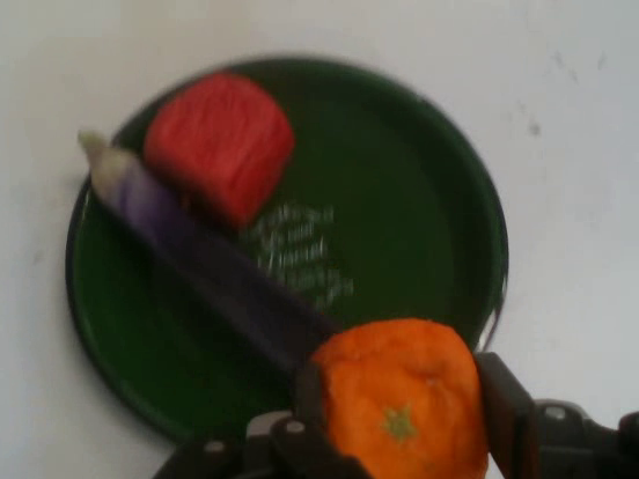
Please work out how wide the red block near x=220, y=139 is. (in metres)
approximately 0.067 meters
